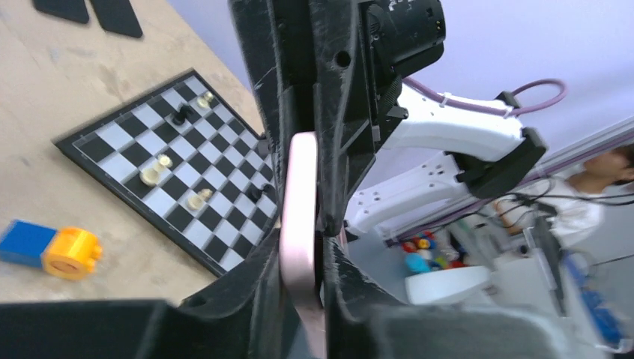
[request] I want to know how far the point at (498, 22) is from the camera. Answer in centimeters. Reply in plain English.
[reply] Seen from the camera, the point at (498, 22) lies at a depth of 60.5 centimeters.
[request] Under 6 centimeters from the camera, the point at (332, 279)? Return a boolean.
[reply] false
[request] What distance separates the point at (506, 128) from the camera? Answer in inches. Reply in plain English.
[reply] The point at (506, 128) has a depth from the camera of 14.5 inches.
